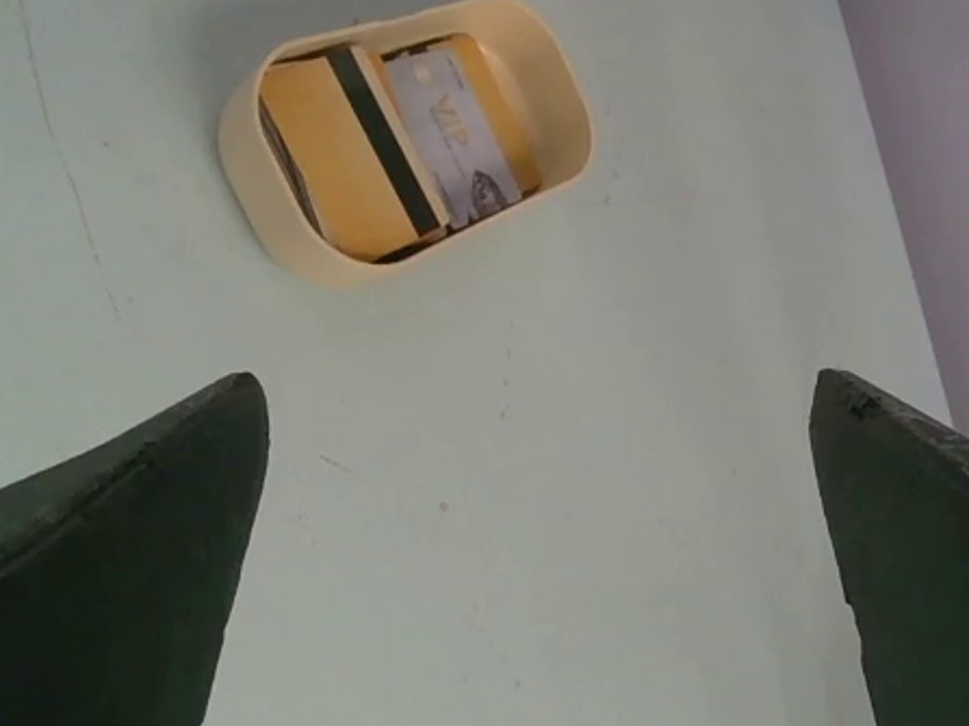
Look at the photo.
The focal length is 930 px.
> What advance is still needed to bring the fingertips level with the tan tray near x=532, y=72, in inches? A rough figure will do.
I'd say 13in.
